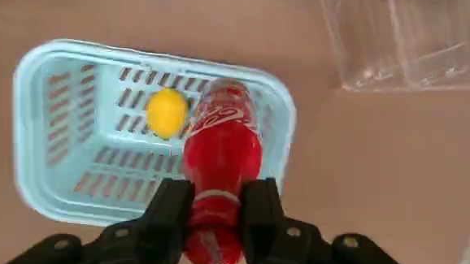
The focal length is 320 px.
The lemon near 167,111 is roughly 6.6 cm across.
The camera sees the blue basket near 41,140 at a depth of 39.0 cm.
